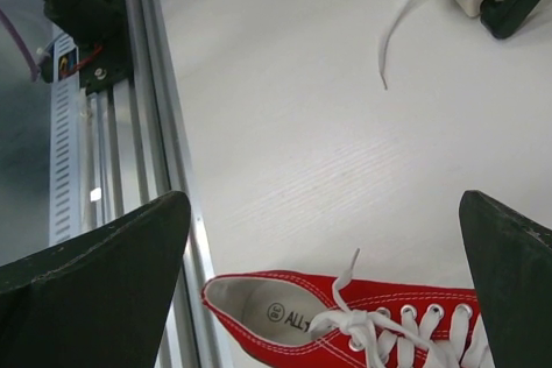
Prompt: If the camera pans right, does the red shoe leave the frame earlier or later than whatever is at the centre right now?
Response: later

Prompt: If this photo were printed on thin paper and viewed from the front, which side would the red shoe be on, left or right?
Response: right

